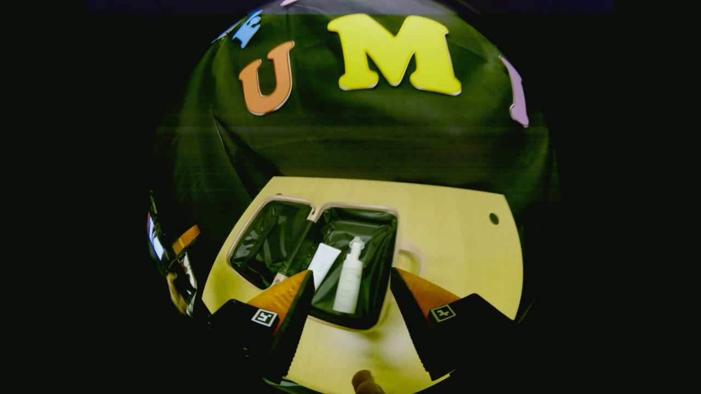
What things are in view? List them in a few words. Table, open case, white bottle, white tube, colourful letters, gripper jaws
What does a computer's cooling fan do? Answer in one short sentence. It moves air to carry heat away from the parts inside.
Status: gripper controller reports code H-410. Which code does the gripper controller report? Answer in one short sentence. The gripper controller reports code H-410.
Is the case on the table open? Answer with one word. Yes
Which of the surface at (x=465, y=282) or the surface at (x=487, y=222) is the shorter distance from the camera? The surface at (x=465, y=282).
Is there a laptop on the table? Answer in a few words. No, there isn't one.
